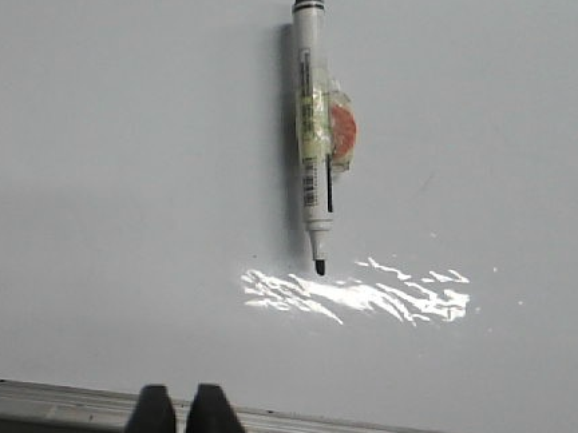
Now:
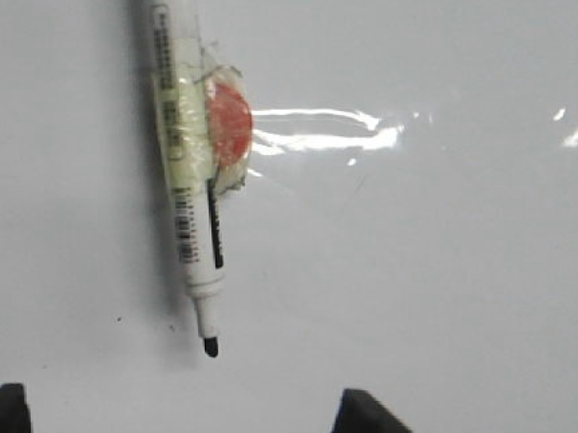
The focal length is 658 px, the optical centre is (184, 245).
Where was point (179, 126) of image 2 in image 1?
[312, 118]
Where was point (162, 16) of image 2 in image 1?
[306, 54]
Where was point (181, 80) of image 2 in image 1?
[315, 91]
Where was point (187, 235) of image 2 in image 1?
[311, 188]
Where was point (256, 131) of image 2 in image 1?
[357, 139]
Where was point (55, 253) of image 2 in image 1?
[218, 205]
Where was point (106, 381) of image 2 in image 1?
[241, 299]
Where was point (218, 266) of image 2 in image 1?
[330, 211]
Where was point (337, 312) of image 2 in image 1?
[408, 267]
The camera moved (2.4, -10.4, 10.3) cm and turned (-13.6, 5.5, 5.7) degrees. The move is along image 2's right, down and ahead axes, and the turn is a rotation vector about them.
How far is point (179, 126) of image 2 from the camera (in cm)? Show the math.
Match in image 1: (312, 118)
Lens distortion: small
With the camera's turn undone = (312, 118) rotated by (13.6, -5.5, -5.7) degrees = (233, -62)
Disparity in y = -62 − 126 = -188 px
Pixels from centre = -62 − 245 = -307 px
Depth = (focal length × move down − pixels from centre × move ahead) / disparity = (658 × (-10.4) − (-307) × 10.3) / (-188) = (-6843.2 − (-3162.1)) / (-188) = -3681.1 / (-188) = 19.6 cm
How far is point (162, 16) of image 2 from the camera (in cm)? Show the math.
Match in image 1: (306, 54)
Lens distortion: small
With the camera's turn undone = (306, 54) rotated by (13.6, -5.5, -5.7) degrees = (221, -137)
Disparity in y = -137 − 16 = -153 px
Pixels from centre = -137 − 245 = -382 px
Depth = (focal length × move down − pixels from centre × move ahead) / disparity = (658 × (-10.4) − (-382) × 10.3) / (-153) = (-6843.2 − (-3934.6)) / (-153) = -2908.6 / (-153) = 19.0 cm
